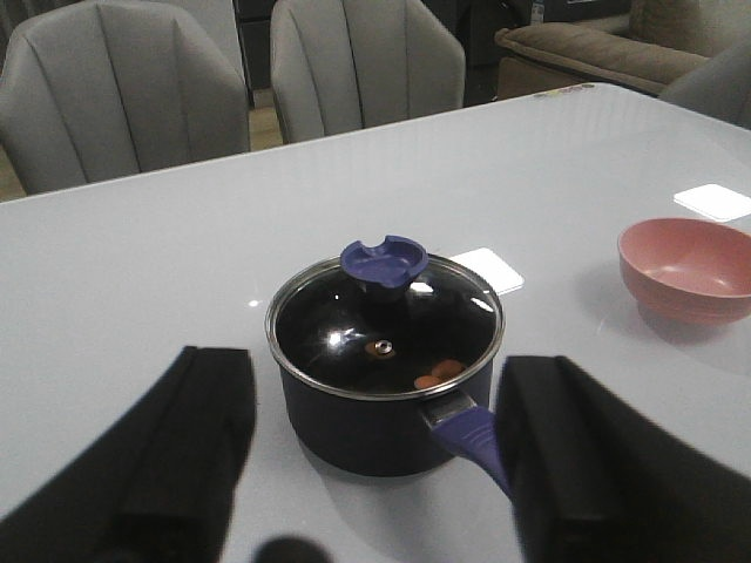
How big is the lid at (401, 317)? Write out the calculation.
Real size ≈ 16.8 cm
Opposite edges: (269, 339), (498, 301)
Size in pixels = √((498 − 269)² + (339 − 301)²) = 232 px
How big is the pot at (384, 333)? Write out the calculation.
Real size ≈ 16.3 cm
Opposite edges: (383, 242), (387, 475)
Size in pixels = √((387 − 383)² + (475 − 242)²) = 233 px
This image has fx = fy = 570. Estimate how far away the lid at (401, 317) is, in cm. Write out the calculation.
Depth = focal length × real size / size in pixels = 570 × 16.8 / 232 = 41.3 cm
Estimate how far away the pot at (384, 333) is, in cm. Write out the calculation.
Depth = focal length × real size / size in pixels = 570 × 16.3 / 233 = 39.9 cm
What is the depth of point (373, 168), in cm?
84.6
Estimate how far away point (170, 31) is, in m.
1.219
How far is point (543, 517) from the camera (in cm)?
8.5
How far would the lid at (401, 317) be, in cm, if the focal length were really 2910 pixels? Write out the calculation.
Depth = focal length × real size / size in pixels = 2910 × 16.8 / 232 = 210.7 cm
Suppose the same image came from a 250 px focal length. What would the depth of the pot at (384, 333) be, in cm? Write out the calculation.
Depth = focal length × real size / size in pixels = 250 × 16.3 / 233 = 17.5 cm
